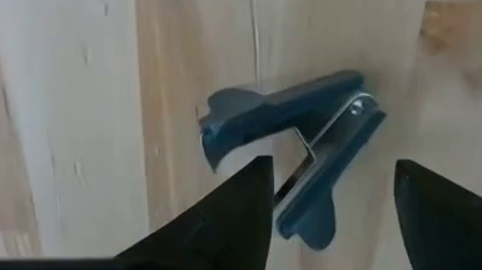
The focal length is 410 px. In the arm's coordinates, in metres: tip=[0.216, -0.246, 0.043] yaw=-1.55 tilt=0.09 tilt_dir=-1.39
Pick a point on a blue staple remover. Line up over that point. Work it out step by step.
Blue staple remover: at (331, 169)
Where the gripper would land: (321, 136)
Error right in the image ≈ 0.003 m
Error up in the image ≈ -0.011 m
Image right, in the arm's axes = (cos(yaw), sin(yaw)) = (cos(-1.55), sin(-1.55)) = (0.021, -1.000)
Image up, in the arm's axes = (-sin(yaw), cos(yaw)) = (1.000, 0.021)
Move = error right × image right + error up × image up = 0.003 × (0.021, -1.000) + (-0.011) × (1.000, 0.021) = (-0.011, -0.003) m
Target = tip + move = (0.216, -0.246) + (-0.011, -0.003) = (0.205, -0.249) m
Length of the move = √((-0.011)² + (-0.003)²) = 0.011 m
Lined up before moving (within 0.02 m)? 0.011 < 0.02, so yes
